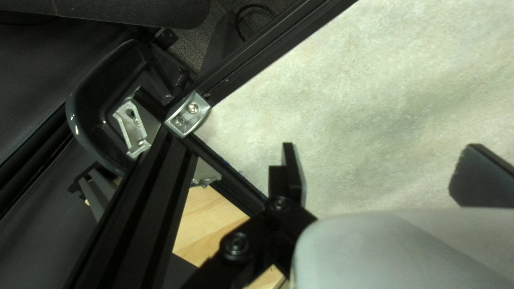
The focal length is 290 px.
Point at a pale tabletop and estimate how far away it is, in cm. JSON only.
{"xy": [348, 107], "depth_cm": 23.1}
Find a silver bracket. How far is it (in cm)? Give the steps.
Pixel: (187, 114)
Edges: (172, 130), (203, 98)
Size in pixels = √((203 − 172)² + (130 − 98)²) = 45 px
Actual size ≈ 3.4 cm
Depth = focal length × actual size / size in pixels = 290 × 3.4 / 45 = 21.9 cm
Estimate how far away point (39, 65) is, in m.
0.62
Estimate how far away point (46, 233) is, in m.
0.46
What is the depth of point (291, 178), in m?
0.12
